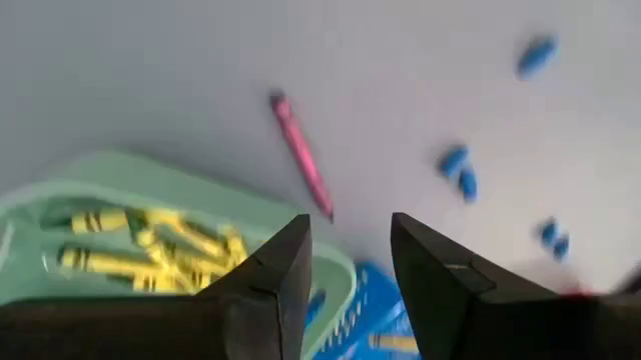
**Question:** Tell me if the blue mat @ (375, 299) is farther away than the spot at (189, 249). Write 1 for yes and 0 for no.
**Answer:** 1

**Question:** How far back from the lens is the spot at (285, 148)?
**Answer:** Roughly 19.0 centimeters

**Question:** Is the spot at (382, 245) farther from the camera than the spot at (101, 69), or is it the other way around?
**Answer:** The spot at (382, 245)

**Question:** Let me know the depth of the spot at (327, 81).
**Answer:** Roughly 18.1 centimeters

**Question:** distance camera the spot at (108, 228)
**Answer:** Roughly 17.2 centimeters

